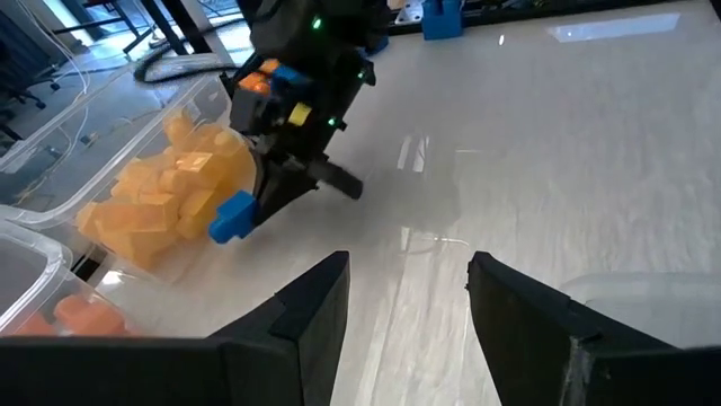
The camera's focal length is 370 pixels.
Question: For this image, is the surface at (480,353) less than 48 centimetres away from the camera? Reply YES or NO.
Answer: YES

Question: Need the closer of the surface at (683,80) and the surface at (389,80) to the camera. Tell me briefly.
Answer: I'd say the surface at (683,80).

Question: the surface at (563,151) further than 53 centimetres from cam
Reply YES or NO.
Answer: NO

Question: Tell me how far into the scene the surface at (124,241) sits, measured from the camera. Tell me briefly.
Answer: Its depth is about 38.4 centimetres.

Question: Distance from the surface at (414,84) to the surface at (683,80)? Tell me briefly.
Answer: The distance is about 31.8 centimetres.

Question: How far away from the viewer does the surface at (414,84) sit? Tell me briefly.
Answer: Somewhere near 54.2 centimetres.

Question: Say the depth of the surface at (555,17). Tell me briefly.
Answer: It's 55.4 centimetres away.

